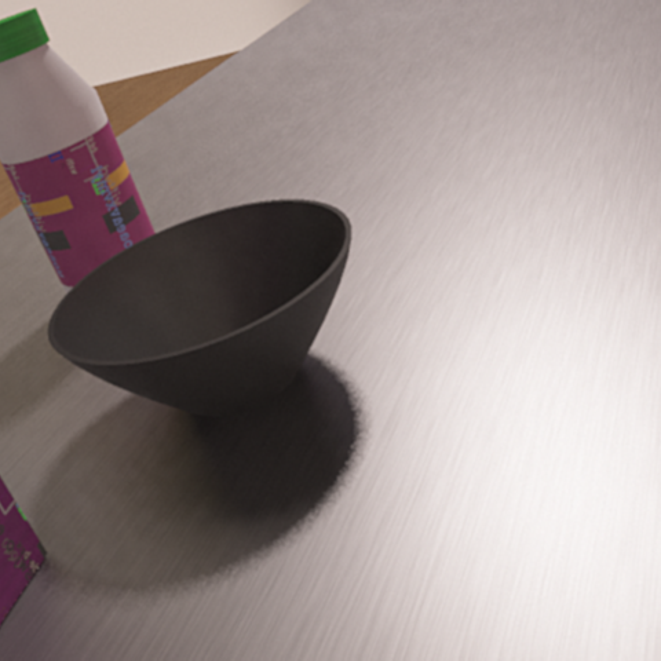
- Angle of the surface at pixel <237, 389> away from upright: 38°
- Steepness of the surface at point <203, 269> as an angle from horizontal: 56°
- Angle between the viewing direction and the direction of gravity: 61°
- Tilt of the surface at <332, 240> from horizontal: 60°
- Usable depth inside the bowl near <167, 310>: 3.8 centimetres
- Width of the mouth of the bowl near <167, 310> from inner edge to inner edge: 9.7 centimetres
